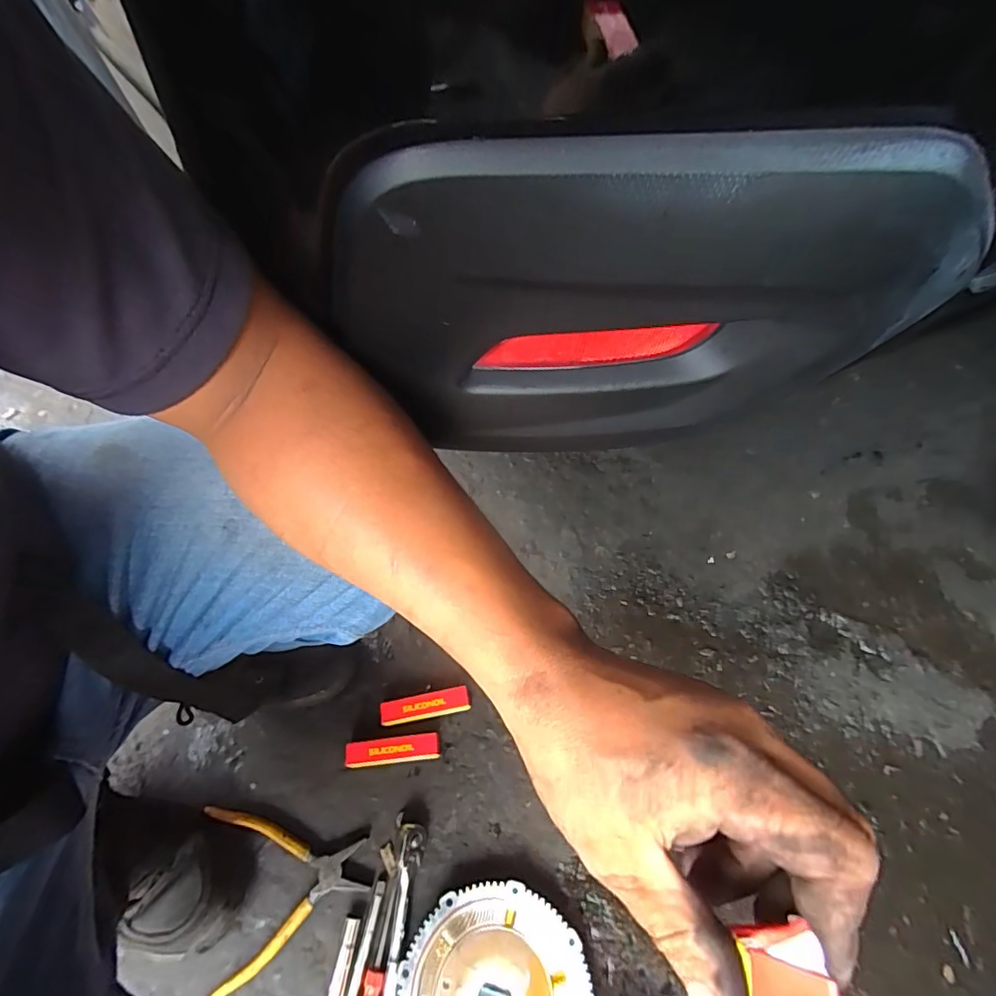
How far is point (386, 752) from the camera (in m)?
0.581
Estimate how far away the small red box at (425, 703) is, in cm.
61.4
